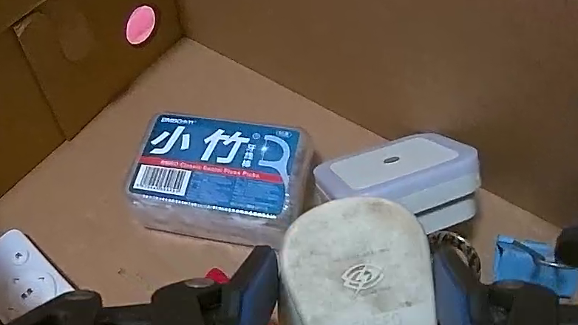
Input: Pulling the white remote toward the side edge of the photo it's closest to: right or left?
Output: Left
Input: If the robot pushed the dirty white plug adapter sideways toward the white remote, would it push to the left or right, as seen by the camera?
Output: Left
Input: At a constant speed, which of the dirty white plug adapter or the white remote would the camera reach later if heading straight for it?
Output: The white remote
